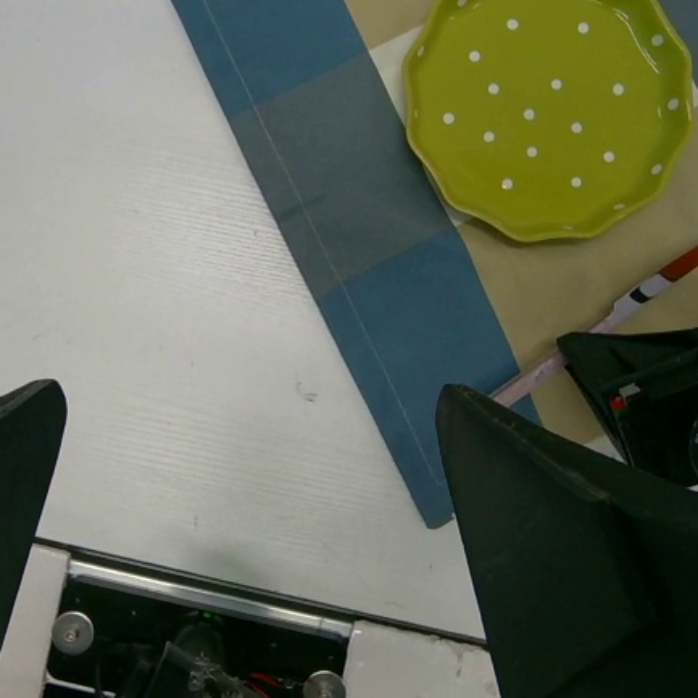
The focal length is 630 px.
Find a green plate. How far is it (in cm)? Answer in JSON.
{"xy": [547, 70], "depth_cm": 42.9}
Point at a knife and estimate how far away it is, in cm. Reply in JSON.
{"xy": [518, 387], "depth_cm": 42.5}
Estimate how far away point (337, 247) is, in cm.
43.3
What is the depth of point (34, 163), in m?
0.442
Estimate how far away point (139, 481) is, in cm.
43.5
